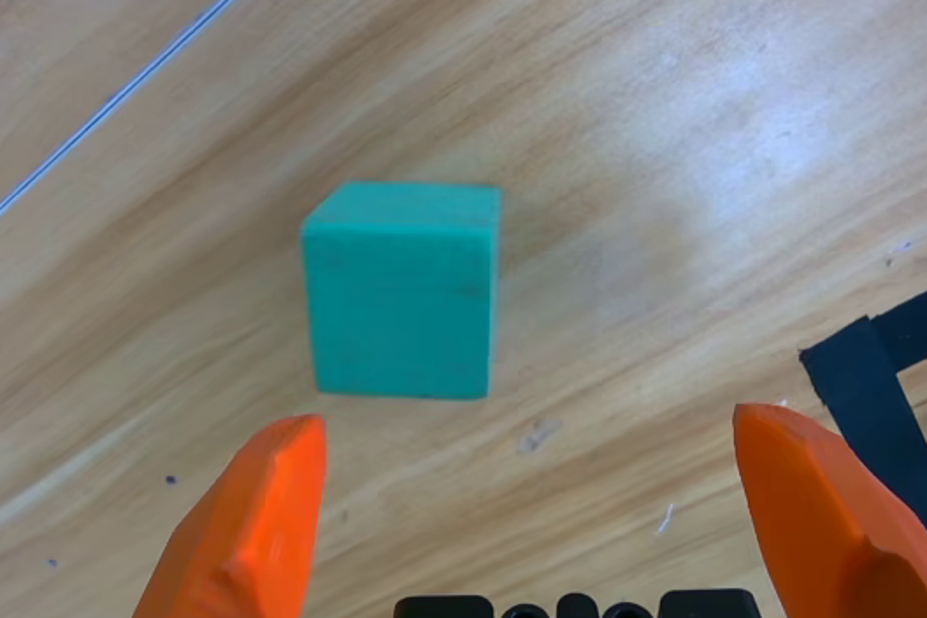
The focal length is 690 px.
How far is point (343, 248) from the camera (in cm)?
14.3
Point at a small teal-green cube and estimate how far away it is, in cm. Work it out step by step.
Position in the image: (397, 255)
Edge pixels: (307, 286), (495, 293)
Apparent size = sqrt((495 - 307)^2 + (293 - 286)^2) = 188 px
Real size: about 4.0 cm
Distance from the camera = focal length * real size / apparent size = 690 * 4.0 / 188 = 14.7 cm
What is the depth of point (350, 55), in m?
0.161
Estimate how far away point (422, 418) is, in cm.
21.0
